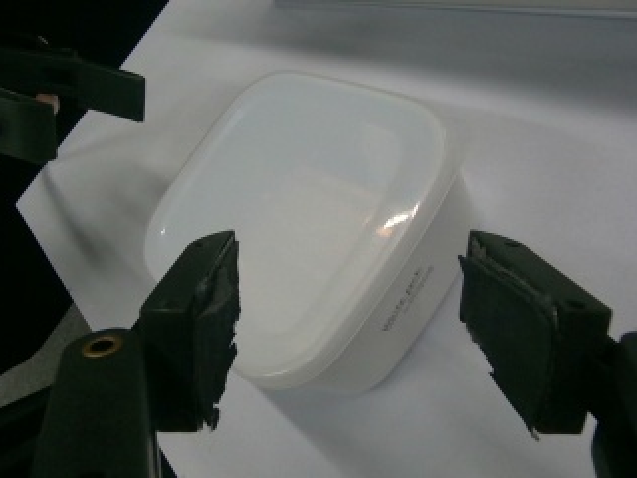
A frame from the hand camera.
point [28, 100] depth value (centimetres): 15.7
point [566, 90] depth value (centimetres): 19.3
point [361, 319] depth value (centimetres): 13.4
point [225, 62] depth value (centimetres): 35.6
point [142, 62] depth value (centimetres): 44.0
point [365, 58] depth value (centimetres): 27.0
